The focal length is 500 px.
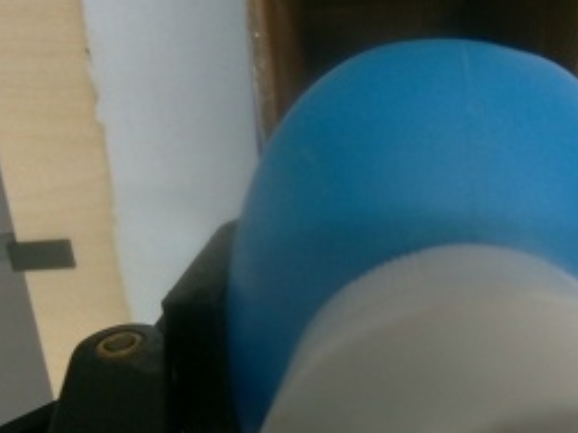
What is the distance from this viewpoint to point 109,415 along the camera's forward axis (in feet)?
0.241

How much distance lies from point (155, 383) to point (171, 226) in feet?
0.911

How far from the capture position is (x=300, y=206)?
84 mm

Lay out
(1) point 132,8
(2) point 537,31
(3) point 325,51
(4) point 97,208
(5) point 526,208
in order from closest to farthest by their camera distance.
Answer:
(5) point 526,208 → (2) point 537,31 → (3) point 325,51 → (1) point 132,8 → (4) point 97,208

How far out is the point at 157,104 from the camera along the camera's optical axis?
13.05 inches

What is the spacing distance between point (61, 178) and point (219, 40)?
5.82 inches

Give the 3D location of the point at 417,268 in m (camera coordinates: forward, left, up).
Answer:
(0.070, -0.019, -0.007)

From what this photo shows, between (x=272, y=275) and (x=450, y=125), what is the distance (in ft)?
0.126

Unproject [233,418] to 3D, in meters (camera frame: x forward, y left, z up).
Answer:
(0.094, 0.010, -0.037)

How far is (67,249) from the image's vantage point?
1.244ft

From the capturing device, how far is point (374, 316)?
6.3cm

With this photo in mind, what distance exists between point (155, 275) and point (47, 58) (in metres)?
0.155

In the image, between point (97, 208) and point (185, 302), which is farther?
point (97, 208)

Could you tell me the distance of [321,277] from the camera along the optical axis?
3.13 inches

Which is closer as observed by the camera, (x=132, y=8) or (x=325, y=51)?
(x=325, y=51)

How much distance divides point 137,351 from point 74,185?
306 mm

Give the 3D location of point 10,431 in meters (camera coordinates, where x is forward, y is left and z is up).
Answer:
(0.085, 0.044, -0.034)

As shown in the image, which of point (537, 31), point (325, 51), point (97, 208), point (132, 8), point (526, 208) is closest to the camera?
point (526, 208)

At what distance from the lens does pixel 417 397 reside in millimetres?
52

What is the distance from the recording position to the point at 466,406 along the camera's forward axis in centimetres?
5.0

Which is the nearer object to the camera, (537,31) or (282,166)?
(282,166)

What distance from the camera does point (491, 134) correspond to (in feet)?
0.258
